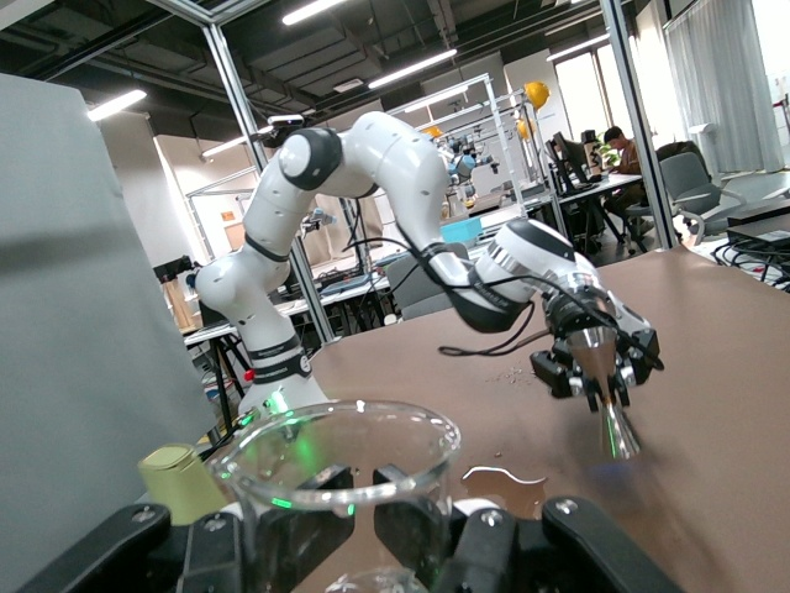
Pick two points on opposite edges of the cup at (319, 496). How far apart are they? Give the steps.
Real size ~ 4.7 cm
Edges: (237, 496), (448, 496)
Size in the image = 448 - 237 = 211 px
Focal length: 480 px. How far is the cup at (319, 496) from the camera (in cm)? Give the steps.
Depth = focal length * real size / size in the image = 480 * 4.7 / 211 = 10.7 cm
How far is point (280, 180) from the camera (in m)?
0.828
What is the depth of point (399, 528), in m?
0.100
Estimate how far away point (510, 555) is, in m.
0.099
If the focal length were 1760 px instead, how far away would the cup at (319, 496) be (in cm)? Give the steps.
Depth = focal length * real size / size in the image = 1760 * 4.7 / 211 = 39.2 cm
